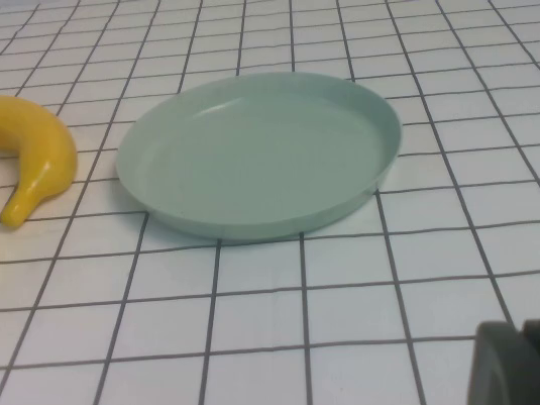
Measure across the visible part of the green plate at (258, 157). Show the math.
Physical size ≈ 18.2 cm
Edge pixels: (116, 163), (398, 152)
Size in the image = √((398 - 116)² + (163 - 152)²) = 282 px
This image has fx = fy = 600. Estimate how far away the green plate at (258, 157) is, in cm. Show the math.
Depth = focal length · physical size / size in the image = 600 · 18.2 / 282 = 38.7 cm
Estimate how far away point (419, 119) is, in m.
0.45
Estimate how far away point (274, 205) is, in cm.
36.9
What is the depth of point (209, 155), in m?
0.42
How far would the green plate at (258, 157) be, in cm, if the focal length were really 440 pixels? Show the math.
Depth = focal length · physical size / size in the image = 440 · 18.2 / 282 = 28.4 cm
